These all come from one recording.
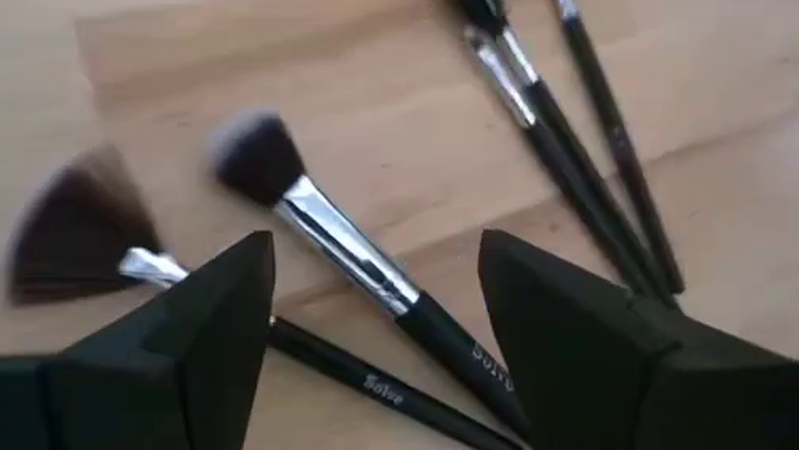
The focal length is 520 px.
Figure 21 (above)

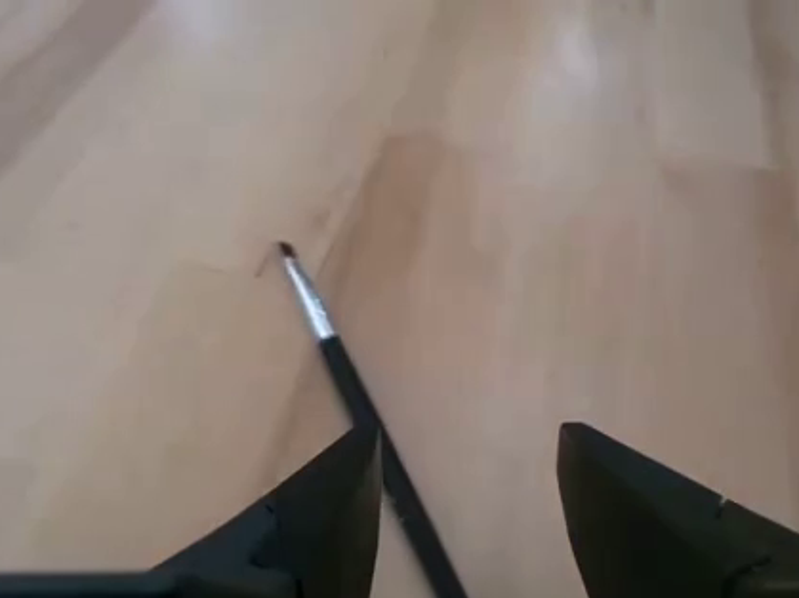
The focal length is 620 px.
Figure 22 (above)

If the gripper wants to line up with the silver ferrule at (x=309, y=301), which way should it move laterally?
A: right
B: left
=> B: left
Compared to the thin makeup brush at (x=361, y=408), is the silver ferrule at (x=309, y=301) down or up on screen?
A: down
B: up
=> B: up
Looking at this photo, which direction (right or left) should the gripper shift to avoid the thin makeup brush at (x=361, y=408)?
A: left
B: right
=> B: right
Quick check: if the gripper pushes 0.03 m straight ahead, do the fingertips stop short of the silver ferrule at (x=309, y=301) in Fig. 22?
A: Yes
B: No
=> A: Yes
